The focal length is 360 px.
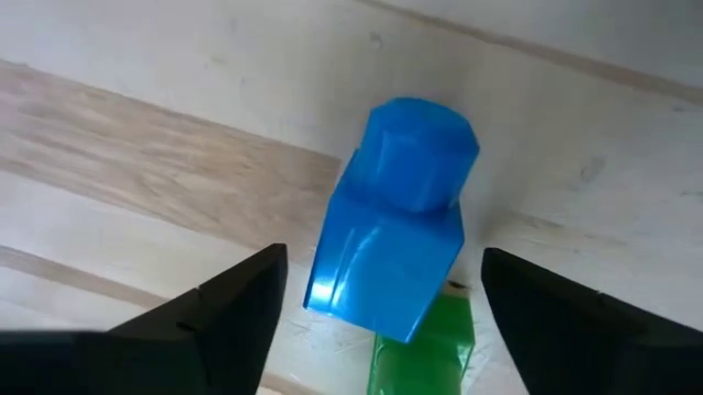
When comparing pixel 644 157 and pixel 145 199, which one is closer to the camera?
pixel 644 157

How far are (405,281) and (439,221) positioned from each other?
1.7cm

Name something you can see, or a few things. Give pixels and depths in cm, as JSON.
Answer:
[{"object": "small blue brick", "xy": [397, 219], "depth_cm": 7.7}]

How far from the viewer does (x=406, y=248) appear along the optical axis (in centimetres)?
8.0

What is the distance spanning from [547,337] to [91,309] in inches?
7.92

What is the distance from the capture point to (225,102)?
10.6cm

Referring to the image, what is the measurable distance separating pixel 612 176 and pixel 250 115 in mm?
102

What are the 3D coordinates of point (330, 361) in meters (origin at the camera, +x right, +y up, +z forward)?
(-0.010, -0.072, 0.158)

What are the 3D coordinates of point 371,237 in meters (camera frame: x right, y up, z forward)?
(0.005, -0.009, 0.081)

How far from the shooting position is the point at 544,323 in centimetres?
7.7

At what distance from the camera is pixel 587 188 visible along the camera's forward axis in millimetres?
97

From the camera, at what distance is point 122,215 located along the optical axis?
139 millimetres

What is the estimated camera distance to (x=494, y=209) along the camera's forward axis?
0.347ft

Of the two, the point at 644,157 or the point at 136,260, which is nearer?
the point at 644,157

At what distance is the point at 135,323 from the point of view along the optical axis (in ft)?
0.201

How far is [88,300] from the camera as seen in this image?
0.568ft

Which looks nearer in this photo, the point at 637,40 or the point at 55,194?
the point at 637,40

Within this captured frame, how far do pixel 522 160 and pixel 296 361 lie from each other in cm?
13.0
